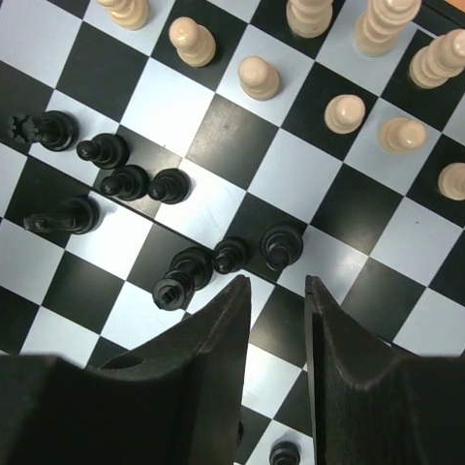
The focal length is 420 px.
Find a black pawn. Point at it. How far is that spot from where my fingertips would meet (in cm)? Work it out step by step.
Where the fingertips would meet: pixel (276, 285), depth ≈ 14.9 cm
Black pawn: pixel (124, 184), depth ≈ 17.2 cm
Ahead = object depth - fingertip depth = 17.2 - 14.9 = 2.3 cm
Right of the fingertips ≈ -6.4 cm
Down from the fingertips ≈ -3.8 cm
Straight-line distance = √(ahead² + right² + down²) = √(2.3² + (-6.4)² + (-3.8)²) = 7.8 cm
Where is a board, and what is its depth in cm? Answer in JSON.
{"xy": [2, 290], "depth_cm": 19.8}
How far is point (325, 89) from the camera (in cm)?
17.8
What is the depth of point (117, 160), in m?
0.18
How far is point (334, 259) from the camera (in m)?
0.19
